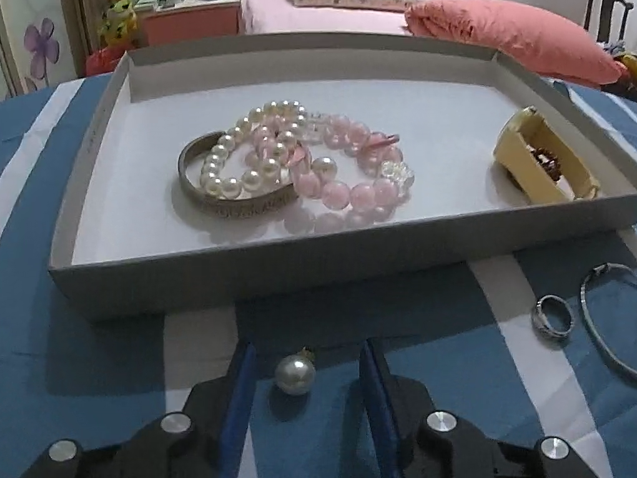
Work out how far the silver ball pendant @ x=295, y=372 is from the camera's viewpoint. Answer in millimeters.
In camera coordinates, the silver ball pendant @ x=295, y=372 has a depth of 117 mm.
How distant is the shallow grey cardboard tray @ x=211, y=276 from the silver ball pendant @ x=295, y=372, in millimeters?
The distance of the silver ball pendant @ x=295, y=372 from the shallow grey cardboard tray @ x=211, y=276 is about 42 mm.
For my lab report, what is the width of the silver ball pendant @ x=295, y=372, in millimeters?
The true width of the silver ball pendant @ x=295, y=372 is 14 mm.
